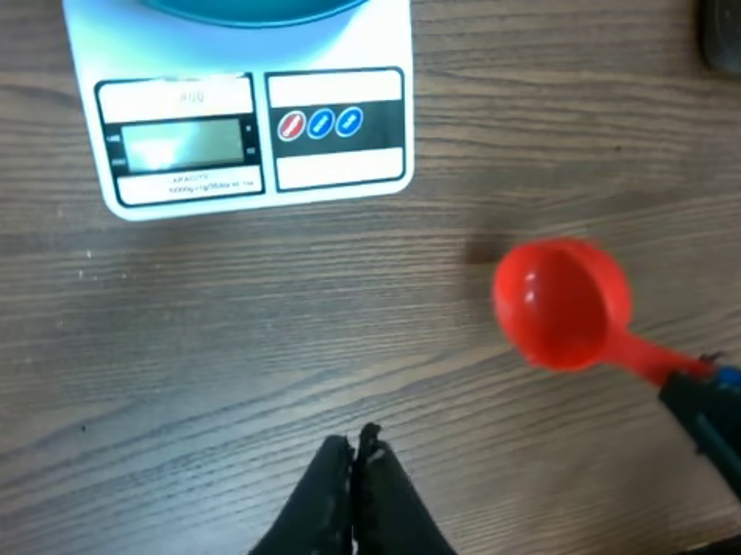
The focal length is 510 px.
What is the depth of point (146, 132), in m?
0.227
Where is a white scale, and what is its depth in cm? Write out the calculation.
Position in the image: (247, 118)
Edges: (85, 110), (413, 110)
Size in the image = 413 - 85 = 328 px
True size: about 15.1 cm
Distance from the camera = focal length * true size / size in the image = 510 * 15.1 / 328 = 23.5 cm
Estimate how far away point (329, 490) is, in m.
0.071
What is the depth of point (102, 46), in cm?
21.3
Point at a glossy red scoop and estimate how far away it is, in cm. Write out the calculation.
Position in the image: (560, 286)
Edges: (550, 368), (629, 294)
Size in the image = sqrt((629 - 550)^2 + (368 - 294)^2) = 108 px
True size: about 4.9 cm
Distance from the camera = focal length * true size / size in the image = 510 * 4.9 / 108 = 23.1 cm
